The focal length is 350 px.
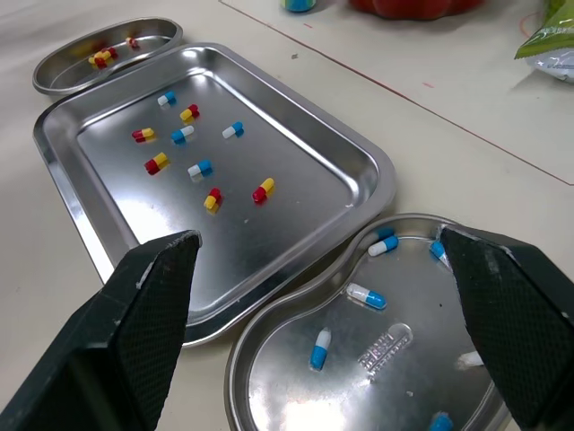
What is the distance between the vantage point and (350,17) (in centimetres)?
44.0

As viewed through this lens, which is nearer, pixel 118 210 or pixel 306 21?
pixel 118 210

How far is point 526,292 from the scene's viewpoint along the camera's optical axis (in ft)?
0.22

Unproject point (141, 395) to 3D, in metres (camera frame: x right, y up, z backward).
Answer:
(-0.027, -0.033, -0.064)

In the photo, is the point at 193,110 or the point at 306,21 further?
the point at 306,21

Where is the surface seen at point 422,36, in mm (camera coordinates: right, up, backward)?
(155, 207, -394)

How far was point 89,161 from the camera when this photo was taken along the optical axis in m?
0.32

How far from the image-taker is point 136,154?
323mm

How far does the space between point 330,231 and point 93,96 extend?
296mm

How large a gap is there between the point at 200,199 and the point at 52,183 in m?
0.14

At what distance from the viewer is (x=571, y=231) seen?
226mm

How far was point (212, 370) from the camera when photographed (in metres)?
0.19

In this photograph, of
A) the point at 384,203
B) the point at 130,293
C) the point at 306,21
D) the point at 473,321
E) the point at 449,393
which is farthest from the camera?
the point at 306,21

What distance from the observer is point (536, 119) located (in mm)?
294

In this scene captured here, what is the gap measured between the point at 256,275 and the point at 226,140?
0.478ft

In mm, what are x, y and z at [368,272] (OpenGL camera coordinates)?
(51, -35, -220)

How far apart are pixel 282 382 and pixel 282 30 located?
16.03 inches

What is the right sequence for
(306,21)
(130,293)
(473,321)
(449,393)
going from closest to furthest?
(130,293), (473,321), (449,393), (306,21)

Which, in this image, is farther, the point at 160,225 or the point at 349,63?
the point at 349,63

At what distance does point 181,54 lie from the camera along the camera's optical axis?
15.12 inches

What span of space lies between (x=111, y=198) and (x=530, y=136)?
13.73 inches

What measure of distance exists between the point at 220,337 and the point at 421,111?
0.845ft

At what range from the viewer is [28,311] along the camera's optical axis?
0.755ft
